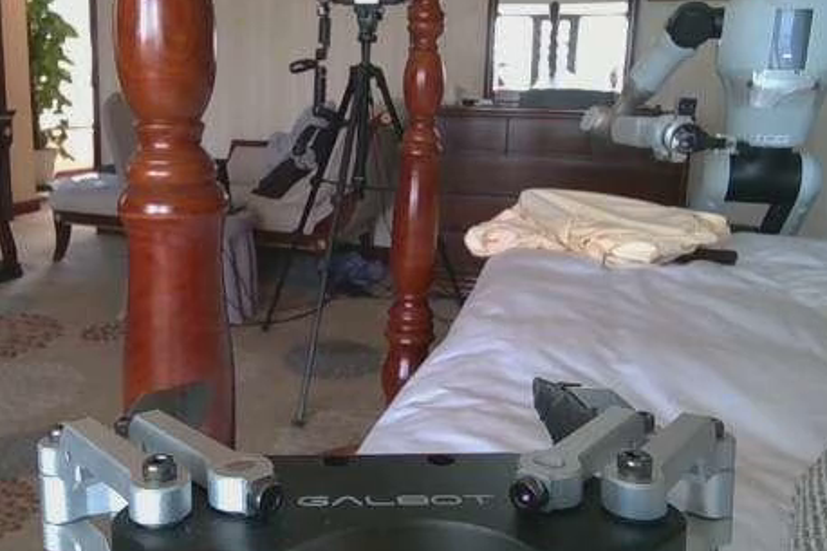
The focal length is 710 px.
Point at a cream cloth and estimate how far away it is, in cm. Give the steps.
Location: (618, 230)
Edges: (491, 220), (725, 239)
Span in the image = √((725 - 491)² + (239 - 220)²) = 235 px
Real span ≈ 45.8 cm
Distance from the camera = focal length · real span / span in the image = 710 · 45.8 / 235 = 138.4 cm
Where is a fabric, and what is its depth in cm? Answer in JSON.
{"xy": [784, 342], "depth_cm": 86.9}
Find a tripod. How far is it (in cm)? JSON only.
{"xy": [354, 112], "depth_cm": 226.8}
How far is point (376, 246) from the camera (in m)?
3.79
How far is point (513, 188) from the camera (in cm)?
326.0
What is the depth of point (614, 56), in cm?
337.5
